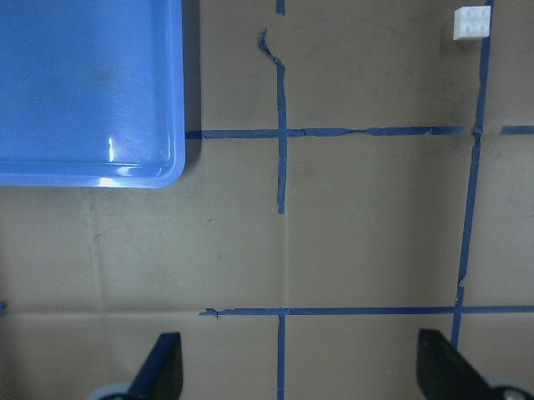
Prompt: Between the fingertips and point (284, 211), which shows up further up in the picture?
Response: point (284, 211)

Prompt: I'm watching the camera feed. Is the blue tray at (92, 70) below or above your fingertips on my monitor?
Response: above

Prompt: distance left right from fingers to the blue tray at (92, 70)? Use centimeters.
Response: left 22.2 centimeters

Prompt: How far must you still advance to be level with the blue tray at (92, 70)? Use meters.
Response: 0.319 meters

